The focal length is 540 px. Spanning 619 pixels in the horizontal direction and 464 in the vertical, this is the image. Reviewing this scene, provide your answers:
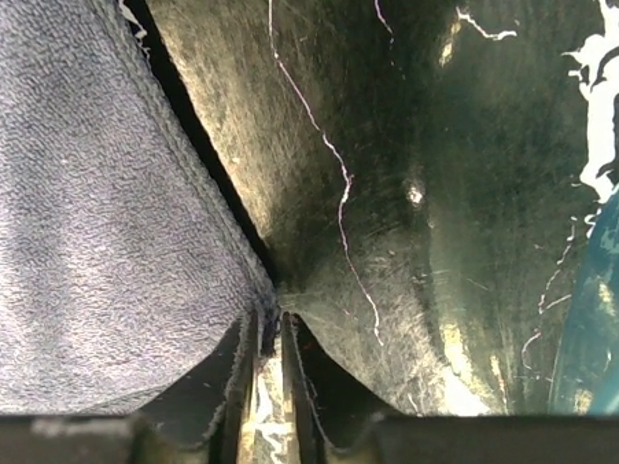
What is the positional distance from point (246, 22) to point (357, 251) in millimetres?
64

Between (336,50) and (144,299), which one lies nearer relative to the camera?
(336,50)

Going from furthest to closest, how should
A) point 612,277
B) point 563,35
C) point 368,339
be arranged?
point 368,339 > point 612,277 > point 563,35

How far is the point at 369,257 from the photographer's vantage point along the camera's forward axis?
14.7cm

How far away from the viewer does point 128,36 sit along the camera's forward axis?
0.12m

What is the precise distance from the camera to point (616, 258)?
13.6cm

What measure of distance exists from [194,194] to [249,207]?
0.048ft

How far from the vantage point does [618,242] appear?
0.446 ft

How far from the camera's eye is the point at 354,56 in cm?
12.1

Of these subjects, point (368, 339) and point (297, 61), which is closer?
point (297, 61)

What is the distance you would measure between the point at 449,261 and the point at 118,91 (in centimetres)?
9.4

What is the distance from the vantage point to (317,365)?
0.10 meters

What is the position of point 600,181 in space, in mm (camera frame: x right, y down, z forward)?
(69, -12, 132)

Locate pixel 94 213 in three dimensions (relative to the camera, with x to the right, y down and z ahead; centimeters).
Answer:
(-5.8, -0.5, 14.2)

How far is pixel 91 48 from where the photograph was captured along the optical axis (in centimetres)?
12.0

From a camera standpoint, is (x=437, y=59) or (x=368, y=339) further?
(x=368, y=339)

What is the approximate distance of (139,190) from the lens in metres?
0.14

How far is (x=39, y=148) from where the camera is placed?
0.435 ft

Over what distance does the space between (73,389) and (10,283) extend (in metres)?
0.04

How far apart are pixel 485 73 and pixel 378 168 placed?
3.2cm

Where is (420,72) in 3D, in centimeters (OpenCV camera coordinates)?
(2.4, -3.5, 12.2)

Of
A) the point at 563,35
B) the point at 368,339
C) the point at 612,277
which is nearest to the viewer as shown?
the point at 563,35
